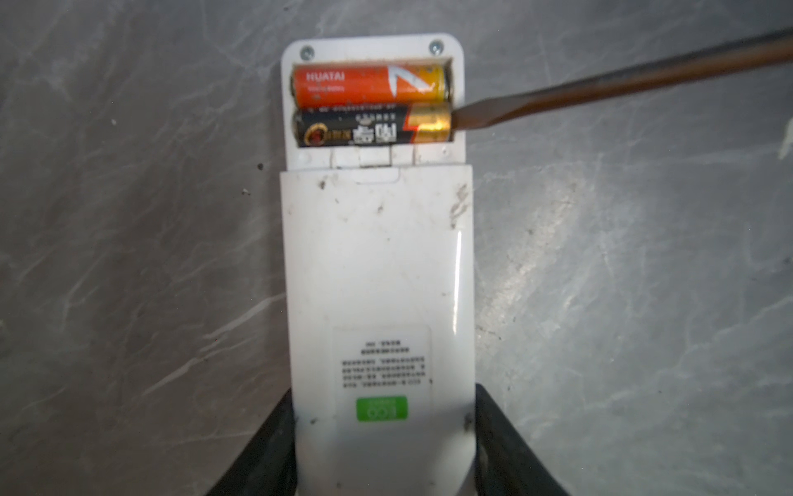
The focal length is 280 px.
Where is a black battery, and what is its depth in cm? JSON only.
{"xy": [384, 125], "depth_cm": 7.8}
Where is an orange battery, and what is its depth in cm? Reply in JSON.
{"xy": [386, 83], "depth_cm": 7.9}
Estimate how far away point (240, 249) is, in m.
0.105
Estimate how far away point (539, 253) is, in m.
0.098
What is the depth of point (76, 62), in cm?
9.7
